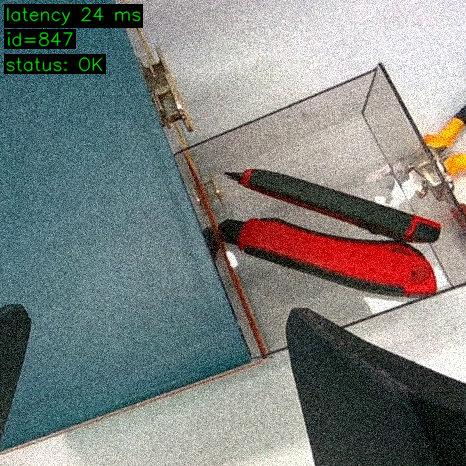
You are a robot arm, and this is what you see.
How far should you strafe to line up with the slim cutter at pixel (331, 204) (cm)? Right: 11.6 centimeters.
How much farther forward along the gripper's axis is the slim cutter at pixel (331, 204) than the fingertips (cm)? 15.7 centimeters.
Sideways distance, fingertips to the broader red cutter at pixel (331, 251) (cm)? Right: 11.9 centimeters.
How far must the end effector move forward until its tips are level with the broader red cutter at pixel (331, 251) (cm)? 13.7 centimeters.
